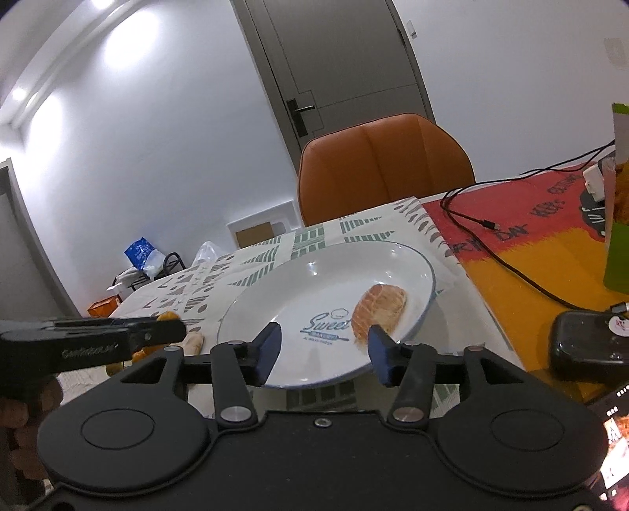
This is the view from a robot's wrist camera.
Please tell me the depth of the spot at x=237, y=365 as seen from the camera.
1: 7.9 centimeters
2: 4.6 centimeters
1
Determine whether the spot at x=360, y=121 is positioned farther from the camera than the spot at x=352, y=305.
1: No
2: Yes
2
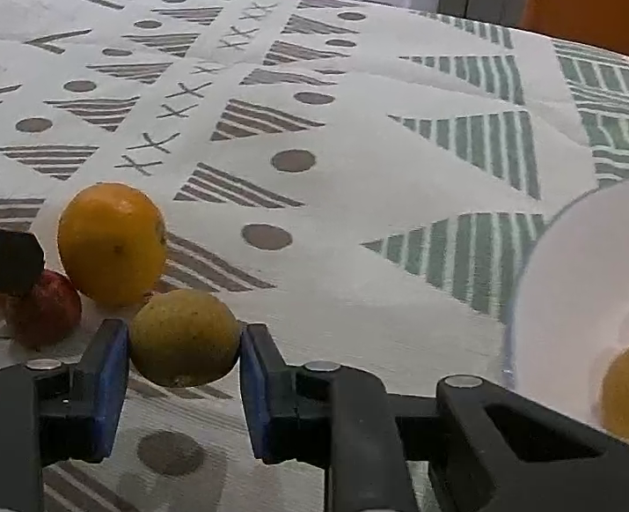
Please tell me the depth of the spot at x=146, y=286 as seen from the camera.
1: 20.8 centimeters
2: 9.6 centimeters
1
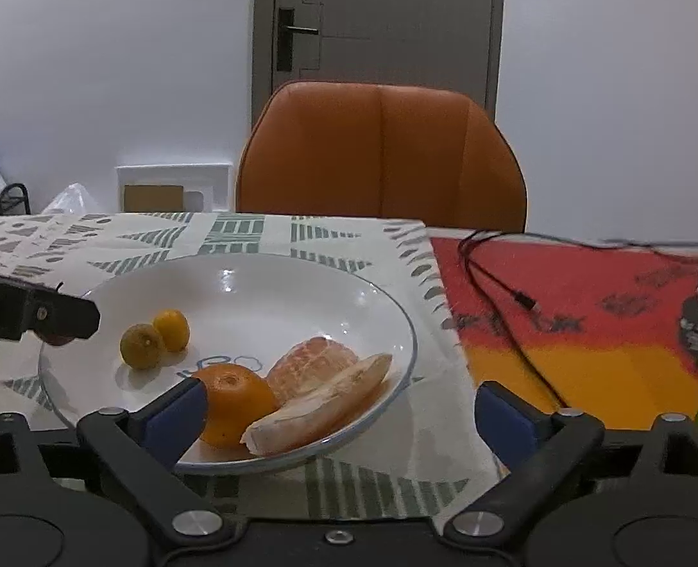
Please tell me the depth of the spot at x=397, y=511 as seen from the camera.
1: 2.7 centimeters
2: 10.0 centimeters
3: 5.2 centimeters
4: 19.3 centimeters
4
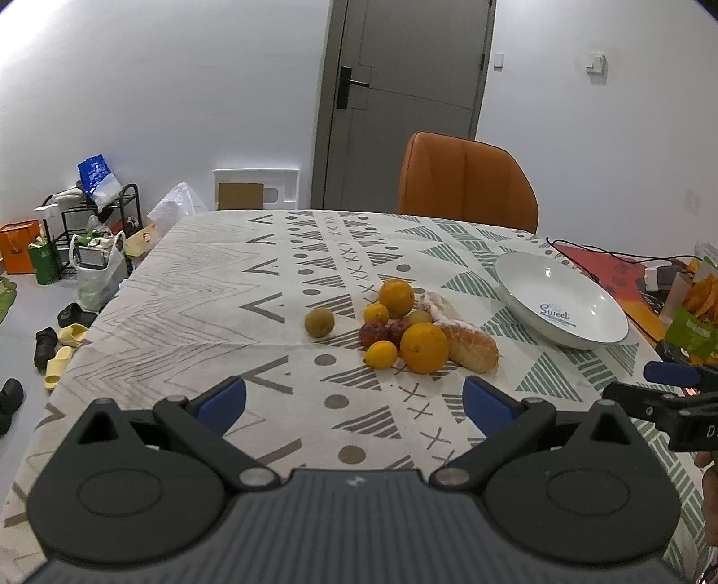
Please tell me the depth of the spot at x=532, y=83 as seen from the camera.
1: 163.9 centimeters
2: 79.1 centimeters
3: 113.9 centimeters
3
